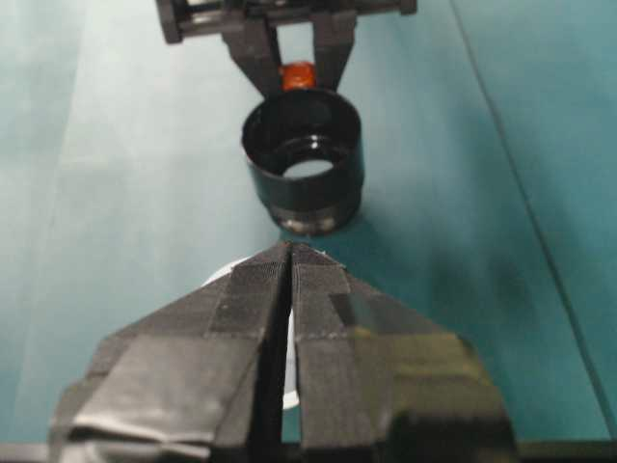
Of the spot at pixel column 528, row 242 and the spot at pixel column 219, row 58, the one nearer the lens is the spot at pixel column 528, row 242.
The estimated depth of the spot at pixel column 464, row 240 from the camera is 402mm.
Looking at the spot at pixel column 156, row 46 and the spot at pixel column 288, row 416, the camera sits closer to the spot at pixel column 288, row 416.
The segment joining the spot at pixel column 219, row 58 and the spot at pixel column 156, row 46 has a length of 66mm.
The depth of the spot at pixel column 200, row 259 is 412mm.
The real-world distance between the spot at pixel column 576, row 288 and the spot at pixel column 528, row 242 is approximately 43mm.
